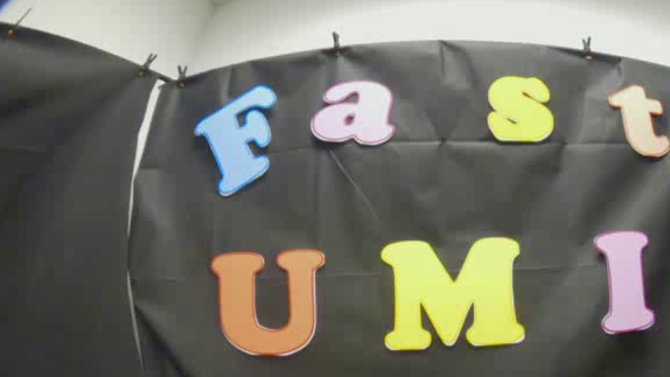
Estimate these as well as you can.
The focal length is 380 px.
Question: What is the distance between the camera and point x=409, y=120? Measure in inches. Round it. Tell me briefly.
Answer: The distance between the lens and point x=409, y=120 is 43 inches.

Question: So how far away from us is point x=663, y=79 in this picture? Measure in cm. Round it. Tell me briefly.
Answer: From where the picture was taken, point x=663, y=79 is about 98 centimetres away.

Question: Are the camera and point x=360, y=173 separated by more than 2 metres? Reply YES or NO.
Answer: NO

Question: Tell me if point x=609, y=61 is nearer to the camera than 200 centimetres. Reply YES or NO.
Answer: YES

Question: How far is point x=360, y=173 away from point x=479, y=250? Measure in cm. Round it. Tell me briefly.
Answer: The segment joining point x=360, y=173 and point x=479, y=250 has a length of 39 centimetres.

